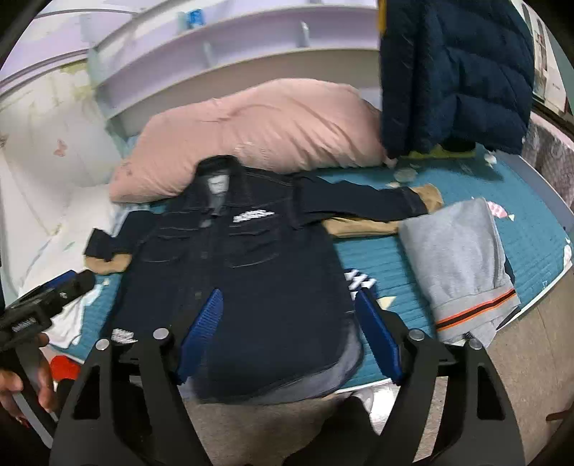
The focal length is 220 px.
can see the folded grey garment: Yes.
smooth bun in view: No.
